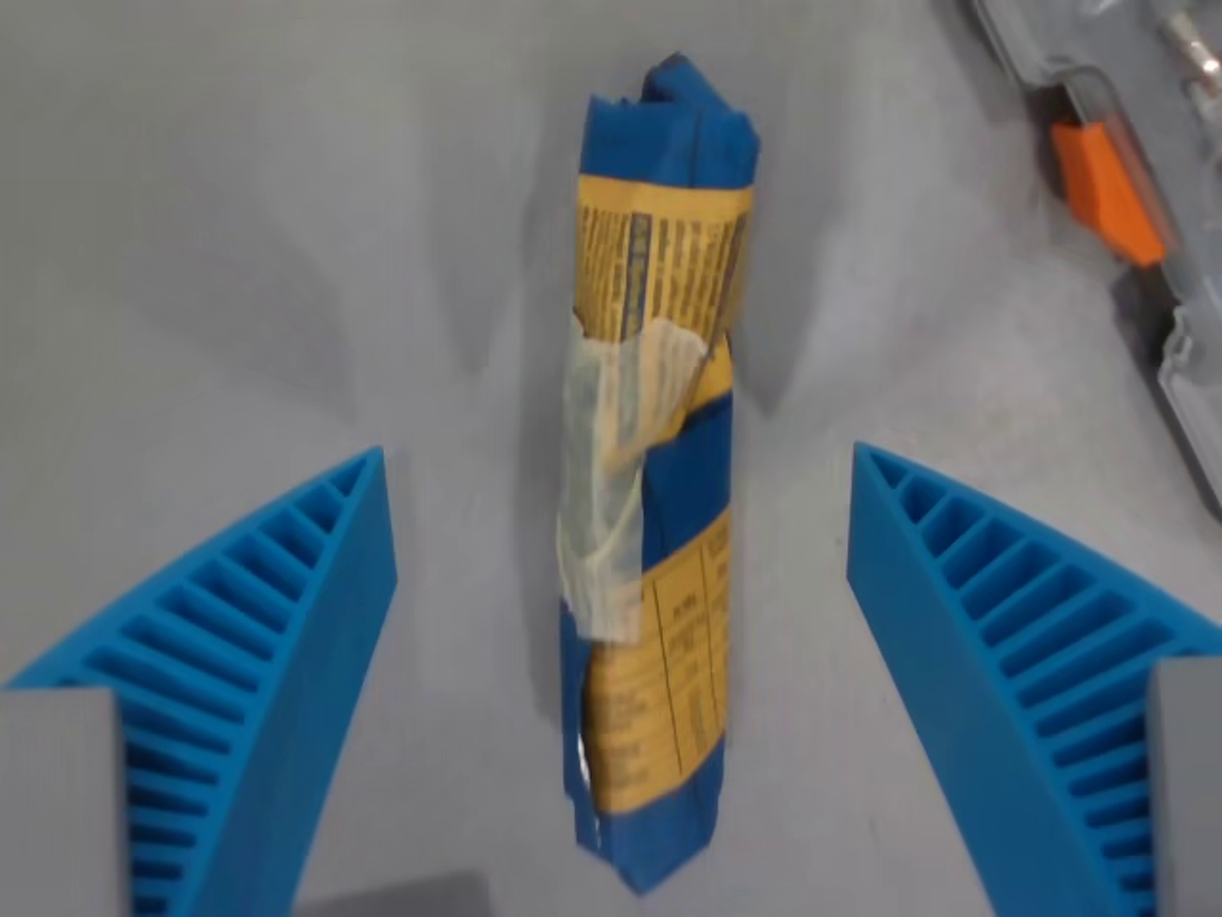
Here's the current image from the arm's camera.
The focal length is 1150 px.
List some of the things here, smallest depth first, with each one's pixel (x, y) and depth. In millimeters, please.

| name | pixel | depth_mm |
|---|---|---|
| blue yellow rolled wrapper | [680, 134] | 172 |
| gray plastic tool case | [1142, 69] | 185 |

